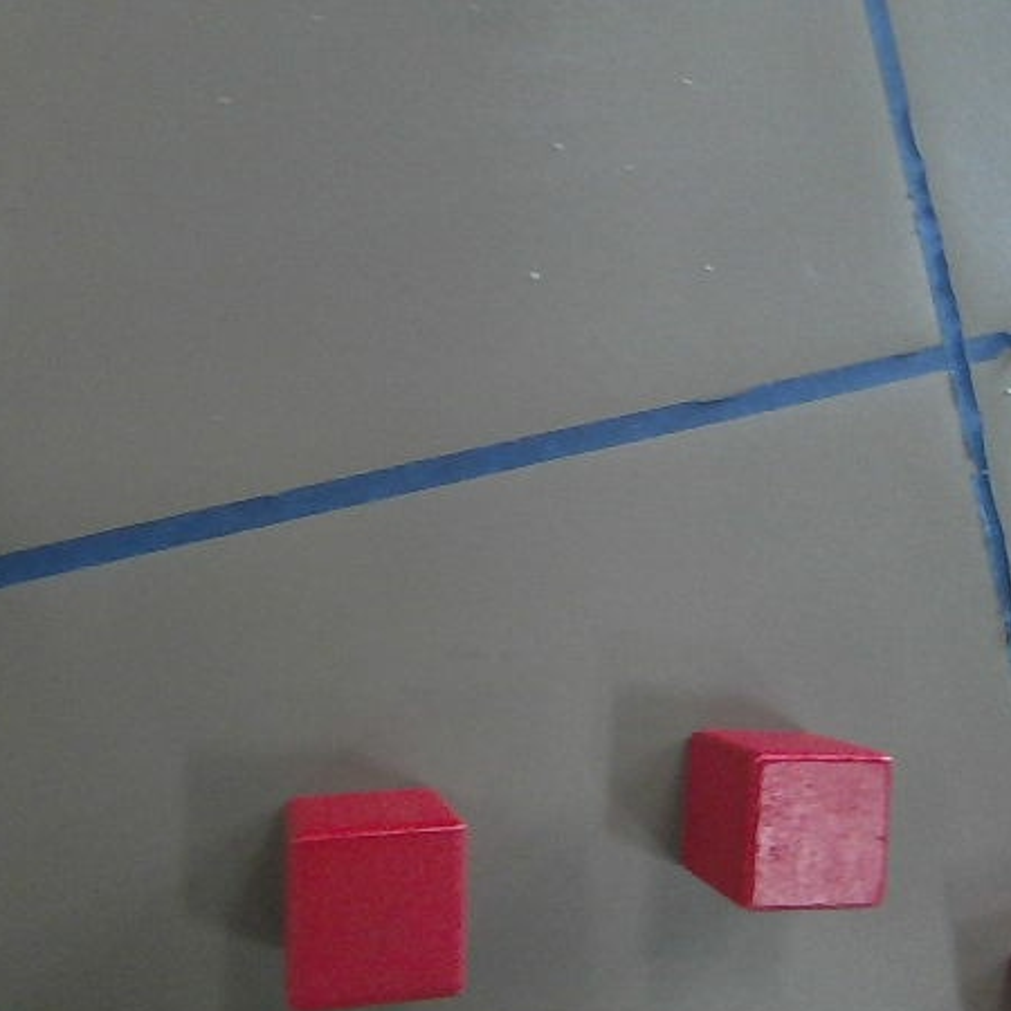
Input: What is the depth value of the block at (374, 857) (millimetres)? Just the number.
Output: 297
Input: Wider than 120 millimeters? I mean the block at (374, 857).
Output: Nope
